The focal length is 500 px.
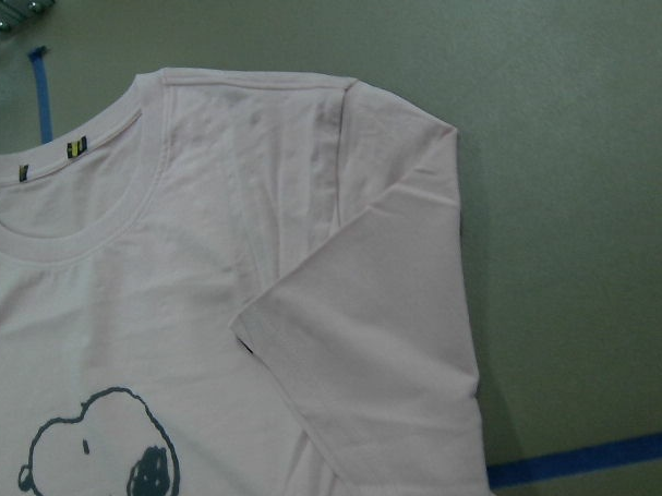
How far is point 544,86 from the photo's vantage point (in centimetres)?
24.4

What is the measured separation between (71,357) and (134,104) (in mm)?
167

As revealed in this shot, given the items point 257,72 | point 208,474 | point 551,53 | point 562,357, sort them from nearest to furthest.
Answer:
point 562,357 → point 551,53 → point 208,474 → point 257,72

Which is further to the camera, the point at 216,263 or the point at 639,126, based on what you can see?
the point at 216,263

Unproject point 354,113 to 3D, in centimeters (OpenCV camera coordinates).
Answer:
(1.3, -7.3, 27.4)

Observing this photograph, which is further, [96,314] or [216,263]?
[96,314]

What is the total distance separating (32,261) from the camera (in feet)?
1.115

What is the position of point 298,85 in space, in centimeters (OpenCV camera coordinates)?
(-1.9, -9.4, 29.2)

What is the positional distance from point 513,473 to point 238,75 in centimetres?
26.1

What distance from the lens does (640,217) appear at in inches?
8.66

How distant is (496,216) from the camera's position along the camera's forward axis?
241 millimetres

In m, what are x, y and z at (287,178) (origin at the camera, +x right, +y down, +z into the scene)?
(-0.024, -0.039, 0.283)

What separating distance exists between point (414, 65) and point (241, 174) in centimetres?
11.4

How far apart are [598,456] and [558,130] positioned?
0.146 metres

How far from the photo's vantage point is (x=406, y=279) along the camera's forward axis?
0.246 meters

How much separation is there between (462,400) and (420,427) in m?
0.023

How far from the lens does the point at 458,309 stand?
23.6 centimetres

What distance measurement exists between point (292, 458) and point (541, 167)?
0.612 ft

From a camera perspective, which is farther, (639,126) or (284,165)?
(284,165)

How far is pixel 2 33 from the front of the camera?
37.9 cm

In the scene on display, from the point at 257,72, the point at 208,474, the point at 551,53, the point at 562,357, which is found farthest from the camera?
the point at 257,72

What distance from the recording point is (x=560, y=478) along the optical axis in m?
0.213

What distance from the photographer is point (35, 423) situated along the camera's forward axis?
31.4 centimetres
